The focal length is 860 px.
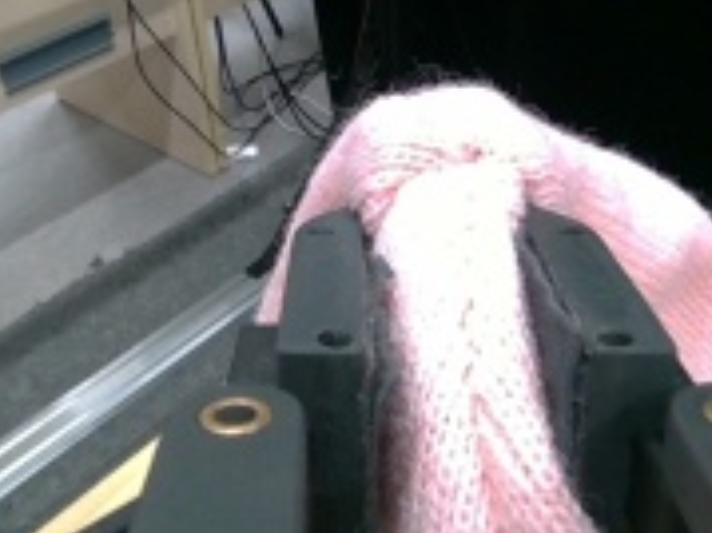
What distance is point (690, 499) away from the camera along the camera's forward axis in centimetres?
6.8

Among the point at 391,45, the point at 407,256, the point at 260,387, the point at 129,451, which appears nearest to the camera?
the point at 260,387

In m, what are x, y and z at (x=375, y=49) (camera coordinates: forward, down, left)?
(1.454, -0.371, -0.034)

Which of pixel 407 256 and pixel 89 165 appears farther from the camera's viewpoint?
pixel 89 165

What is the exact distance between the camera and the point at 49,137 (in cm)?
189.1

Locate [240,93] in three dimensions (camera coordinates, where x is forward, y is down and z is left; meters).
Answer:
(1.988, -0.405, 0.268)

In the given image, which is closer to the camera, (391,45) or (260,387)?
(260,387)

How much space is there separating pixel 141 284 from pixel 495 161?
1436 mm

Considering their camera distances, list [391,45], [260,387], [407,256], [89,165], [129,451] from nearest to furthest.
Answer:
[260,387], [407,256], [129,451], [391,45], [89,165]

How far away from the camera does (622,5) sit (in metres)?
1.35

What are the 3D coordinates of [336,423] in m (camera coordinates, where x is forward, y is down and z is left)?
(0.079, 0.014, 0.002)

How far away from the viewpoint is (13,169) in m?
1.79

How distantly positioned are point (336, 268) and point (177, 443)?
30 mm

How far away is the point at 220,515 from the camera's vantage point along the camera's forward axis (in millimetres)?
61

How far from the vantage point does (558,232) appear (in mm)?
99

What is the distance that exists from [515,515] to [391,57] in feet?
4.66

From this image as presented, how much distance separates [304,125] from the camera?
188.6 centimetres

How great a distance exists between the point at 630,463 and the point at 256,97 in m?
1.96

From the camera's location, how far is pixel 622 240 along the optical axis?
0.413ft

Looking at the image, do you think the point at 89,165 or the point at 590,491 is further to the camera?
the point at 89,165

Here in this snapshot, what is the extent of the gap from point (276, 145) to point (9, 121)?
640 mm

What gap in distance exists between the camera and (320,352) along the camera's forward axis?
0.08m
